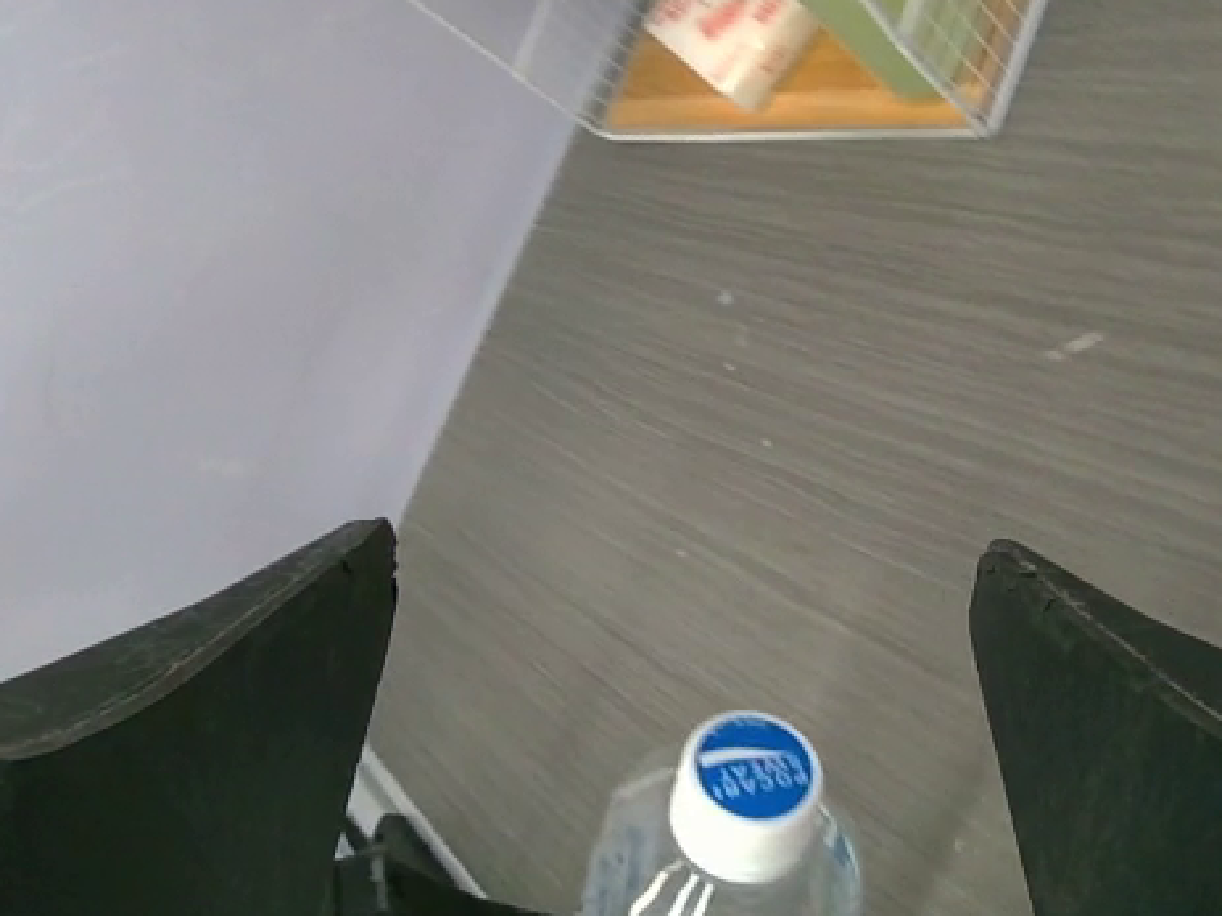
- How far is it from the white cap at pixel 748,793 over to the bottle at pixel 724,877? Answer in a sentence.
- The straight-line distance between the white cap at pixel 748,793 and the bottle at pixel 724,877 is 18 mm.
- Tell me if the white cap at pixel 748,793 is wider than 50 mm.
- No.
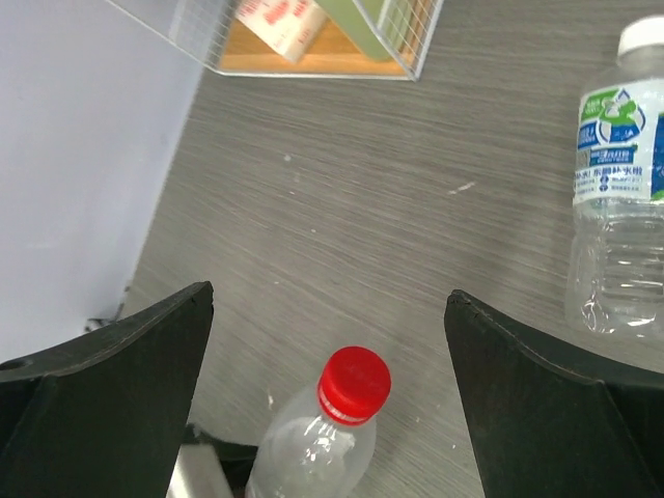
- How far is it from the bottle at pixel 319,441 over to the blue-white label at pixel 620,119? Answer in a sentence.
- The straight-line distance between the bottle at pixel 319,441 and the blue-white label at pixel 620,119 is 246 mm.
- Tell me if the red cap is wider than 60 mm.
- No.
